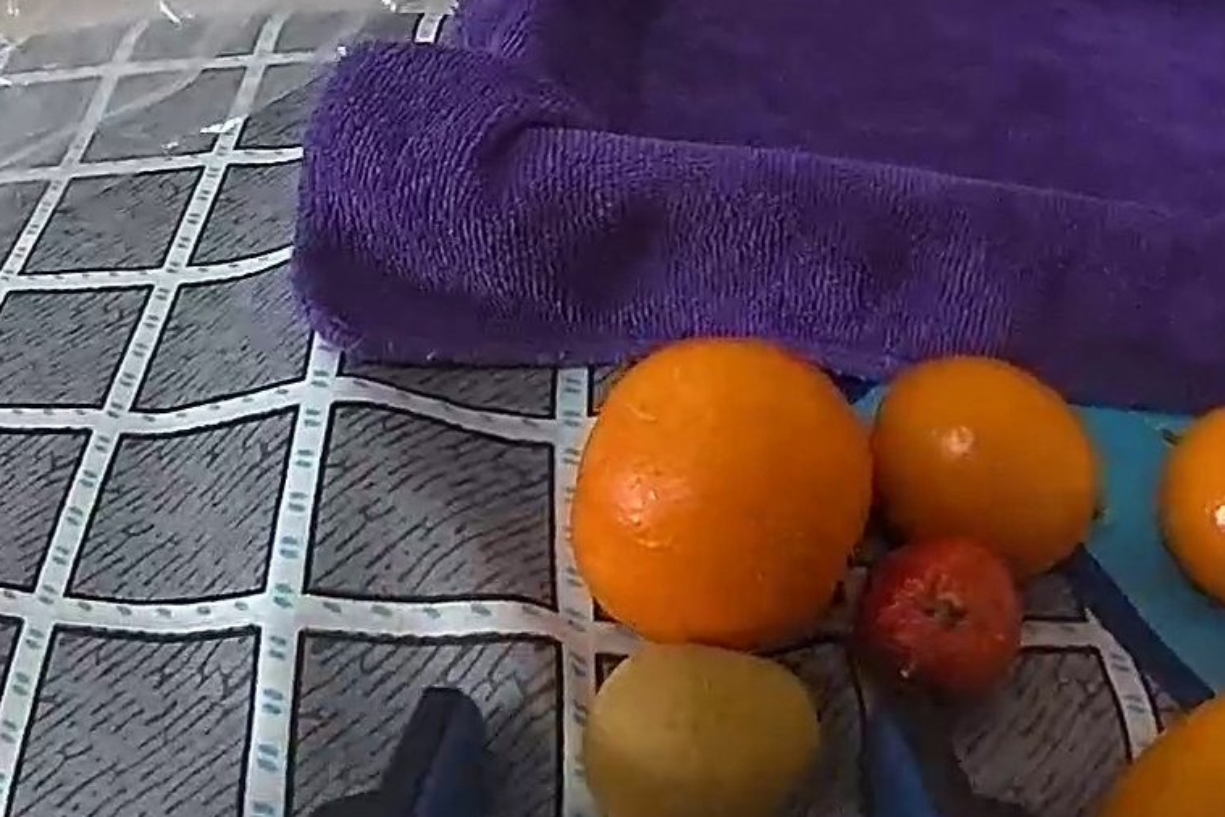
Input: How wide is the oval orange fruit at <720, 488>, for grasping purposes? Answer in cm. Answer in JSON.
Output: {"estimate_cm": 3.6}
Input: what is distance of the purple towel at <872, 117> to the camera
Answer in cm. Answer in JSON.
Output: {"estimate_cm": 22.5}
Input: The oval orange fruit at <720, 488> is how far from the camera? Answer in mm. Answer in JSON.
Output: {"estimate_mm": 115}
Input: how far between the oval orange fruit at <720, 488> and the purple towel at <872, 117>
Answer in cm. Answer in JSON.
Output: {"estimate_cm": 14.6}
